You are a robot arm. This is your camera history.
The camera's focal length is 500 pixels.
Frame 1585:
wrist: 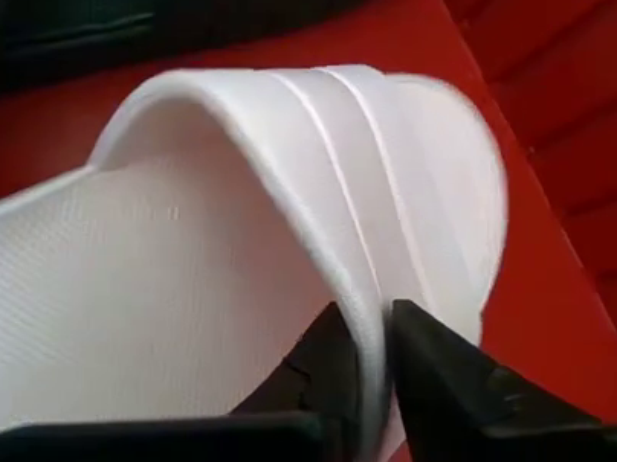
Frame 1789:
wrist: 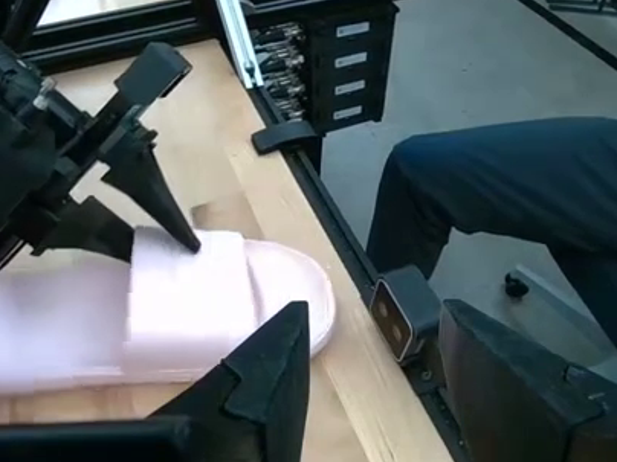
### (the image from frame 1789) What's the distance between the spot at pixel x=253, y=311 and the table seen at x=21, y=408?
Roughly 155 mm

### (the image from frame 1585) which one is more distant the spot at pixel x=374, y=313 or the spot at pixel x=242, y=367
The spot at pixel x=242, y=367

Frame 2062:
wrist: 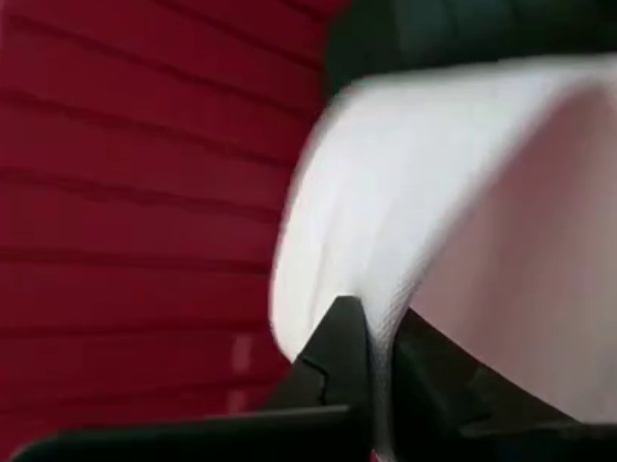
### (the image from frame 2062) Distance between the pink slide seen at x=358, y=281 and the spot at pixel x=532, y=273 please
Roughly 76 mm

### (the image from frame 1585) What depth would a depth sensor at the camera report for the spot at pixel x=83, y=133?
Roughly 148 mm

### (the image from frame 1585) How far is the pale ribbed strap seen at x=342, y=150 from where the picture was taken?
Roughly 108 mm

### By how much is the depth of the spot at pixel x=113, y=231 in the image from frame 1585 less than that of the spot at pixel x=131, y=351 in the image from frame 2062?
120 mm

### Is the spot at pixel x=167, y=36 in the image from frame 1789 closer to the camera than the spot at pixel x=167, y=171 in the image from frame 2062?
No

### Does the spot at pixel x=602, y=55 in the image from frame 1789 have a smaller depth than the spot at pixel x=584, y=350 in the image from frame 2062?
No

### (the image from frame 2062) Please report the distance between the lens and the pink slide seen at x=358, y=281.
Roughly 106 mm

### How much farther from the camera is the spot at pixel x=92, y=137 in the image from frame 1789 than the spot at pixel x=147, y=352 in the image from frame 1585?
147 mm

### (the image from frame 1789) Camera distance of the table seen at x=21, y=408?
Roughly 308 mm

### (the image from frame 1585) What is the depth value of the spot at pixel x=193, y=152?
Roughly 135 mm

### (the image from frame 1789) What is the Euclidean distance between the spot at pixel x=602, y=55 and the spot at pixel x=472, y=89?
Roughly 561 mm

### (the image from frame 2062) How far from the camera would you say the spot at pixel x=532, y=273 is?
Roughly 153 mm

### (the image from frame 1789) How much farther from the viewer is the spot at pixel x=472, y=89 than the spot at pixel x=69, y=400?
Roughly 1456 mm

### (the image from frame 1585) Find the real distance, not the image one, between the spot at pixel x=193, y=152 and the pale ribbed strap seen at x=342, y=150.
Roughly 47 mm

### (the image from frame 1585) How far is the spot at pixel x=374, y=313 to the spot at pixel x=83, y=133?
Roughly 107 mm

